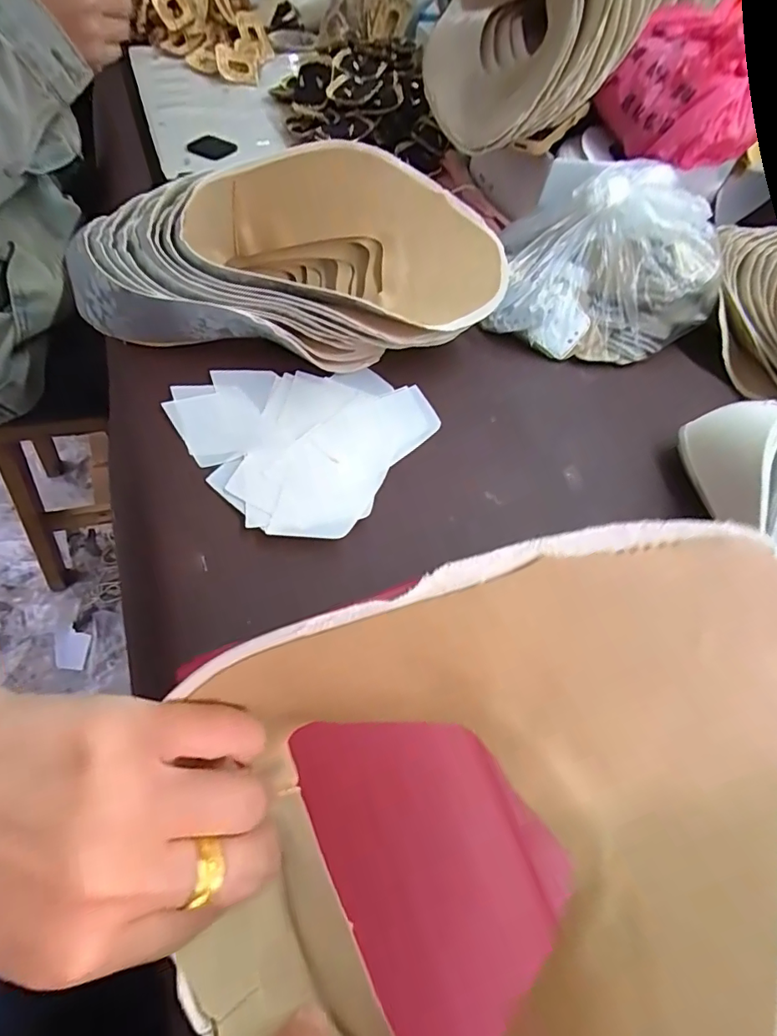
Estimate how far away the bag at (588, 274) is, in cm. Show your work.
Edge pixels: (507, 264), (722, 264)
Real span: about 19.4 cm
Apparent span = 722 - 507 = 215 px
Focal length: about 500 px
Depth = focal length * real span / apparent span = 500 * 19.4 / 215 = 45.1 cm
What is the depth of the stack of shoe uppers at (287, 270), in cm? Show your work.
Edge pixels: (87, 323), (484, 220)
Real span: about 32.4 cm
Apparent span = sqrt((484 - 87)^2 + (323 - 220)^2) = 410 px
Depth = focal length * real span / apparent span = 500 * 32.4 / 410 = 39.5 cm
